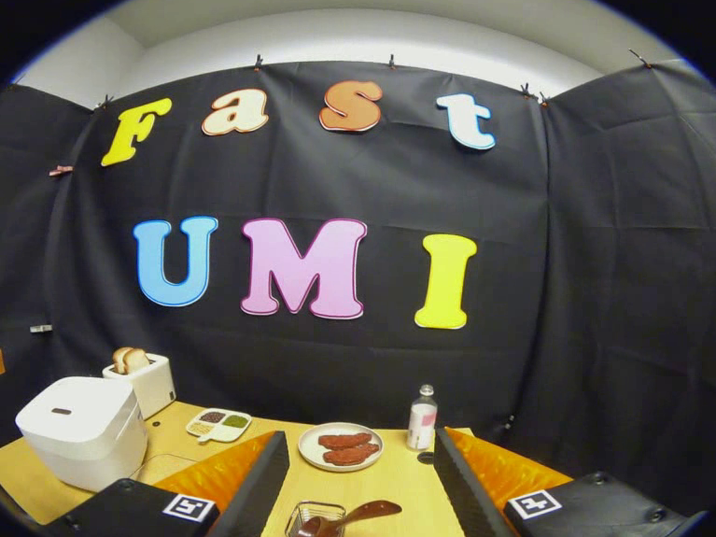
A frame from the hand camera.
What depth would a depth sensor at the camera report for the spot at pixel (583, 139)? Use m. 0.692 metres.
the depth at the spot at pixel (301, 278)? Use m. 0.825 metres.
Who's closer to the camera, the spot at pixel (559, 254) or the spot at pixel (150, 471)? The spot at pixel (150, 471).
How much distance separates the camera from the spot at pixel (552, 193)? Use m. 0.846 metres.
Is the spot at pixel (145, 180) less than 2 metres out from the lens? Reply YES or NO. YES.
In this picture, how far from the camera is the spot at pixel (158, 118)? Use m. 0.798 metres.
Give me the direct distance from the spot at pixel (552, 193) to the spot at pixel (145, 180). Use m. 1.384 metres.
